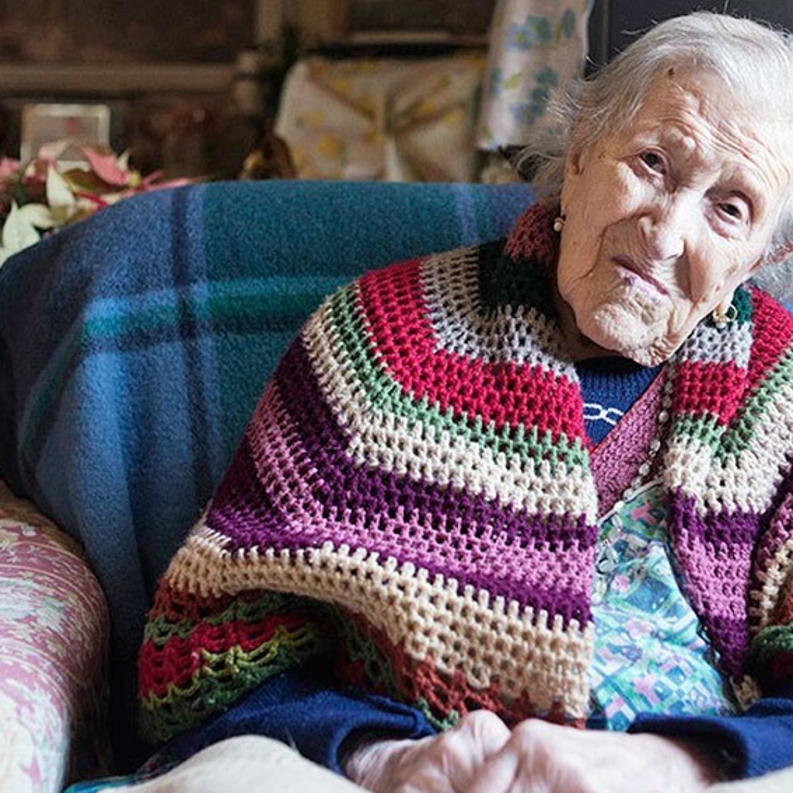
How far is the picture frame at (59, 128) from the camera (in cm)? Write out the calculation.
Edge pixels: (20, 131), (110, 131)
Physical size: about 26.6 cm
Size in the image = 110 - 20 = 90 px
Focal length: about 1430 px
Distance from the camera = focal length * physical size / size in the image = 1430 * 26.6 / 90 = 422.6 cm
